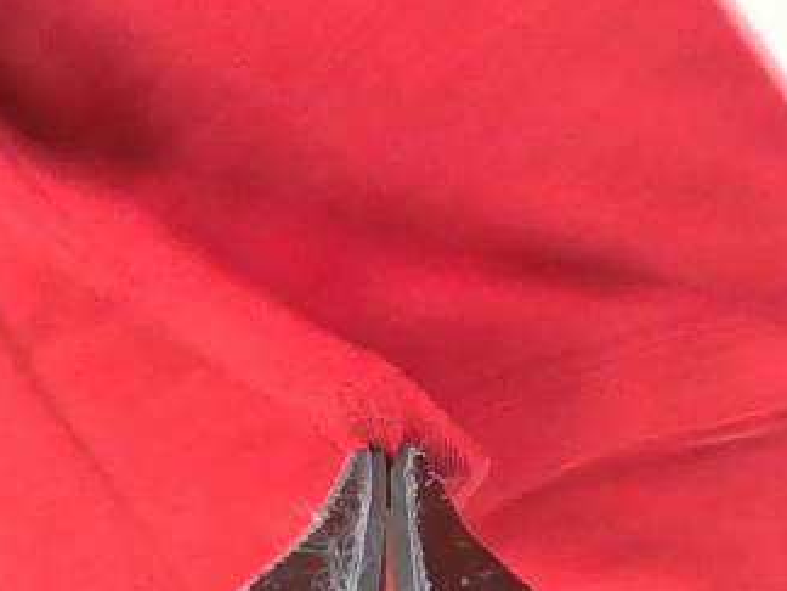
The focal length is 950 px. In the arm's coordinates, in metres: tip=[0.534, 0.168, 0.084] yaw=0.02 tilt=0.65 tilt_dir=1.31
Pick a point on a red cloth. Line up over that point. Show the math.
Red cloth: pixel (139, 134)
Where the gripper would land: (344, 394)
Offset right in the picture ≈ -0.037 m
Offset up in the picture ≈ 0.052 m
Picture right, in the arm's axes = (cos(yaw), sin(yaw)) = (cos(0.02), sin(0.02)) = (1.000, 0.020)
Picture up, in the arm's axes = (-sin(yaw), cos(yaw)) = (-0.020, 1.000)
Move = offset right · picture right + offset up · picture up = -0.037 · (1.000, 0.020) + 0.052 · (-0.020, 1.000) = (-0.038, 0.051) m
Goal = tip + move = (0.534, 0.168) + (-0.038, 0.051) = (0.496, 0.219) m
Distance to move = √((-0.038)² + 0.051²) = 0.064 m
Lined up before the move (within 0.02 m)? 0.064 ≥ 0.02, so no
